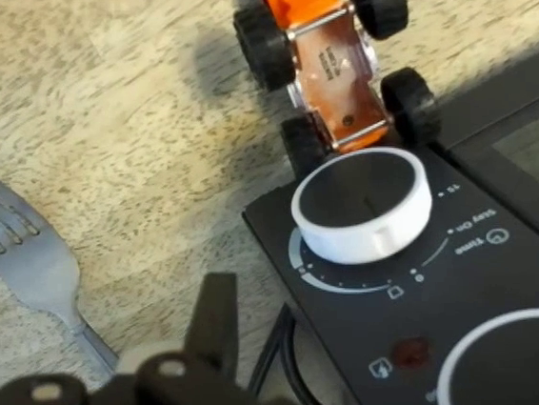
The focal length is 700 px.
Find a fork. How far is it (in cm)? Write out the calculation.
Location: (25, 255)
Endpoints: (5, 283), (56, 233)
Size in pixels = sqrt((56 - 5)^2 + (283 - 233)^2) = 71 px
Actual size ≈ 2.7 cm
Distance from the camera = focal length * actual size / size in pixels = 700 * 2.7 / 71 = 26.6 cm
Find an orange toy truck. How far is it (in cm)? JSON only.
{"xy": [334, 56], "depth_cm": 23.7}
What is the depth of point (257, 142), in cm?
27.4
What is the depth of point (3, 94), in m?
0.238
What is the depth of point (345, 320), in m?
0.200
